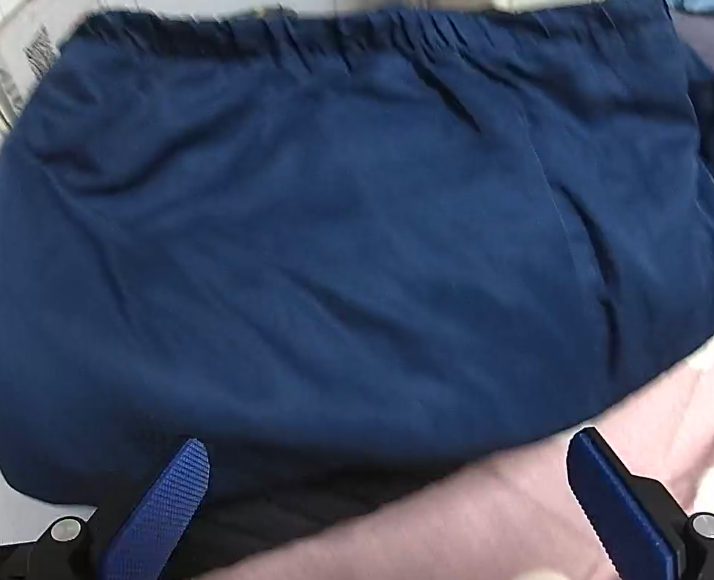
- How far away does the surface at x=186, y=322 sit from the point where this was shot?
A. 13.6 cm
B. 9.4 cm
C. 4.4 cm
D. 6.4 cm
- A. 13.6 cm
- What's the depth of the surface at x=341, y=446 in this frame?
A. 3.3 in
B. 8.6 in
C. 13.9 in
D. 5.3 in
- D. 5.3 in
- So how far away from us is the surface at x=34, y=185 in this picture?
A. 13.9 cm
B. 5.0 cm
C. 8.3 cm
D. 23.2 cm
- A. 13.9 cm
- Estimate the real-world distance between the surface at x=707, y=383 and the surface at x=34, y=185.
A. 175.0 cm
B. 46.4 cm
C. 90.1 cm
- B. 46.4 cm
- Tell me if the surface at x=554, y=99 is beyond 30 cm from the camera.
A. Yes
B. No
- B. No
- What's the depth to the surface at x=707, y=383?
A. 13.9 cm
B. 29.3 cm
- B. 29.3 cm
